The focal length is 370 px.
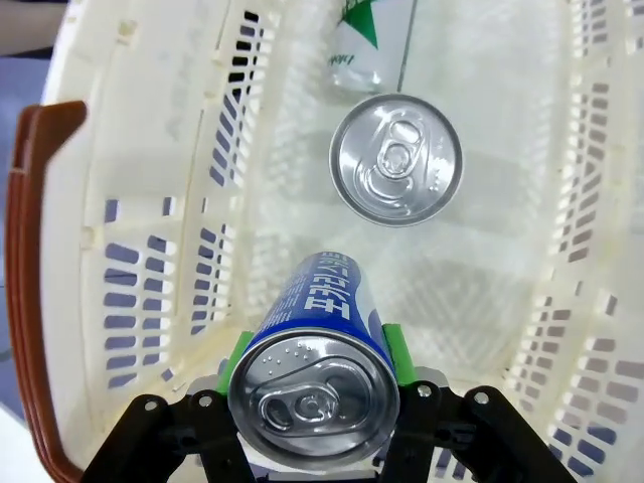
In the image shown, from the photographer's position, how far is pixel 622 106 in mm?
144

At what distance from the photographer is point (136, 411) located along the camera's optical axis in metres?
0.091

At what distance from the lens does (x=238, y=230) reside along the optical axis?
0.280 m

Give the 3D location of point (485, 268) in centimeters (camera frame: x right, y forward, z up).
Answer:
(12.4, 25.6, -1.5)

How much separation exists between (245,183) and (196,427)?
0.685 feet

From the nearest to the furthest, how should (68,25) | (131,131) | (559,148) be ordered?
(68,25), (131,131), (559,148)

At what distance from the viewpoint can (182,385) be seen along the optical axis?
0.678ft

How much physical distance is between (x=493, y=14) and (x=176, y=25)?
0.773ft

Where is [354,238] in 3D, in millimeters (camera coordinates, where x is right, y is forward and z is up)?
(26, 273, 7)

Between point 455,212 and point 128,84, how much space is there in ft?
0.737

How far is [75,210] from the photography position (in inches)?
4.46

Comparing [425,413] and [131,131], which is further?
[131,131]

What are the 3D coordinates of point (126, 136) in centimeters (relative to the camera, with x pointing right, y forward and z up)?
(-8.0, 13.2, 4.6)

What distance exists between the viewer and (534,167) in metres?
0.238

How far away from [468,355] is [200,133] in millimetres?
250

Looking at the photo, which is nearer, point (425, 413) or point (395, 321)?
point (425, 413)

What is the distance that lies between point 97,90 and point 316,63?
190mm

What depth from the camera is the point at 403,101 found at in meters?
0.131

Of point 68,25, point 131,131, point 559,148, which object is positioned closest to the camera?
point 68,25

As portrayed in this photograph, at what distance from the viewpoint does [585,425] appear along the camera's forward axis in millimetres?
134

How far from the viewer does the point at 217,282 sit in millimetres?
262

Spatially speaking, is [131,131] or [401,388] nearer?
[401,388]

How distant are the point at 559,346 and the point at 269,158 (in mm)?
245
